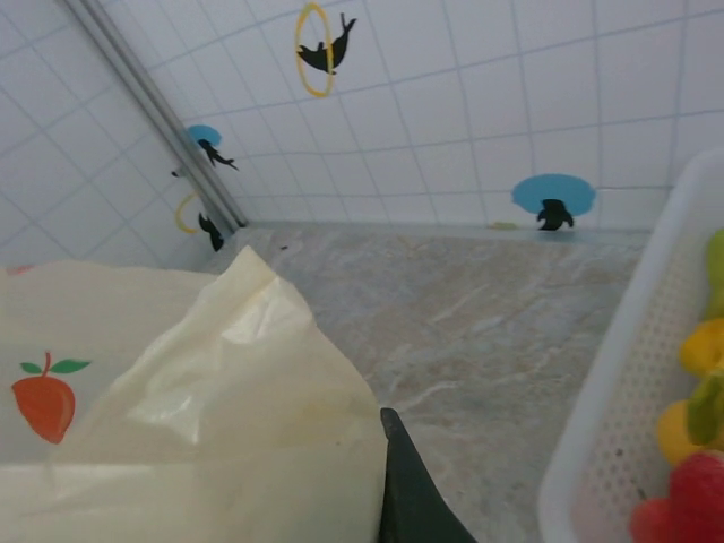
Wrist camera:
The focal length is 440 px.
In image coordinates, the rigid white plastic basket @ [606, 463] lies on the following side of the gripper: right.
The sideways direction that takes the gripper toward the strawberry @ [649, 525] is right.
